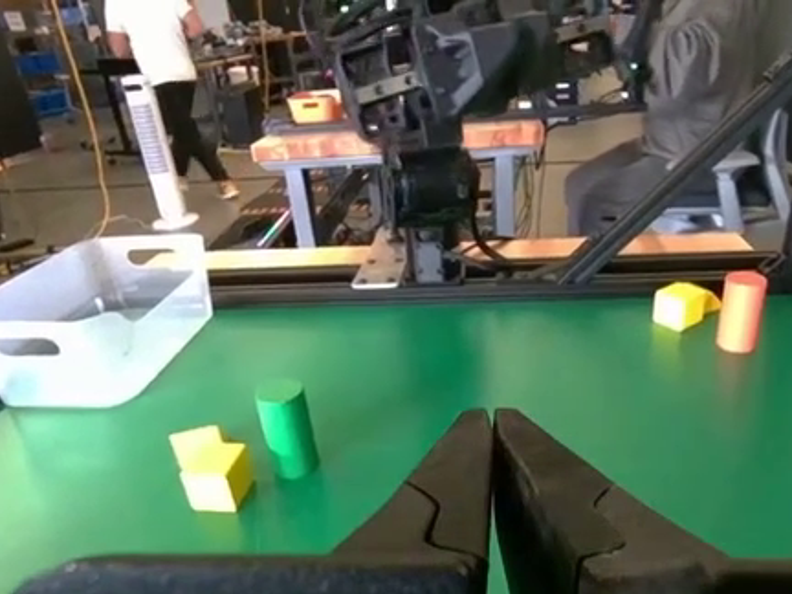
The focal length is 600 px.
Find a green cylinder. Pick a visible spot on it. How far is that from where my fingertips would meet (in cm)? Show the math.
Where the fingertips would meet: at (495, 439), depth: about 11.0 cm
Green cylinder: at (283, 411), depth: about 36.0 cm
Ahead = object depth - fingertip depth = 36.0 - 11.0 = 25.0 cm
Right of the fingertips: about -10.5 cm
Down from the fingertips: about 2.7 cm
Total distance = sqrt(ahead^2 + right^2 + down^2) = sqrt(25.0^2 + (-10.5)^2 + 2.7^2) = 27.2 cm
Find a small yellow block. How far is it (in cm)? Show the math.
Pixel: (682, 301)
Edges: (653, 320), (706, 290)
Span in pixels = sqrt((706 - 653)^2 + (320 - 290)^2) = 61 px
True span: about 5.2 cm
Distance from the camera = focal length * true span / span in pixels = 600 * 5.2 / 61 = 51.1 cm
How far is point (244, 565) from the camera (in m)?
0.035
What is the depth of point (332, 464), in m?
0.396
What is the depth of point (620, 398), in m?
0.438
